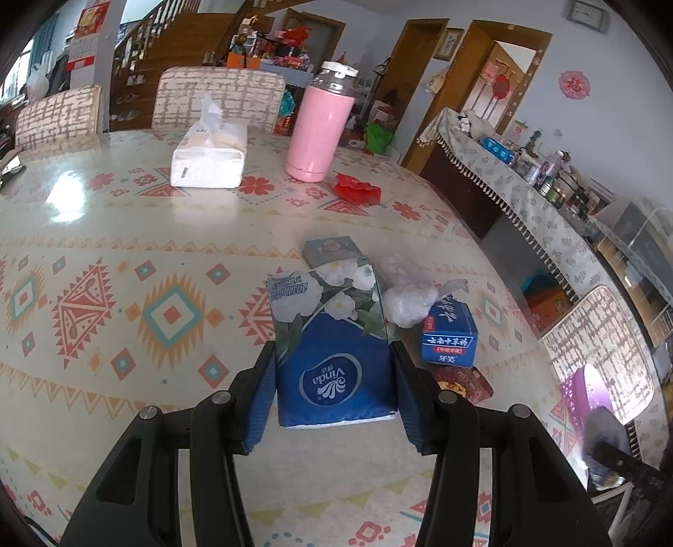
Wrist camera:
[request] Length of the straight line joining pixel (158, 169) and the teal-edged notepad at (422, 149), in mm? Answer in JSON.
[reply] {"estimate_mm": null}
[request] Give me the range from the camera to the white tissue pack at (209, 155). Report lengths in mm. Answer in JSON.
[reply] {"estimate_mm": 256}
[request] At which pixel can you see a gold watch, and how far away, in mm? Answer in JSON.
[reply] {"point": null, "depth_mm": null}
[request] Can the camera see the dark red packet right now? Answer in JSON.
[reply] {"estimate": true}
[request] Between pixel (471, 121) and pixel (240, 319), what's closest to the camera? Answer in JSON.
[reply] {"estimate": "pixel (240, 319)"}
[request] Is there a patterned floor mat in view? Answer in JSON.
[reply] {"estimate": false}
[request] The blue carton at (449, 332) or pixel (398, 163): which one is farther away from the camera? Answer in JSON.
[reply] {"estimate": "pixel (398, 163)"}
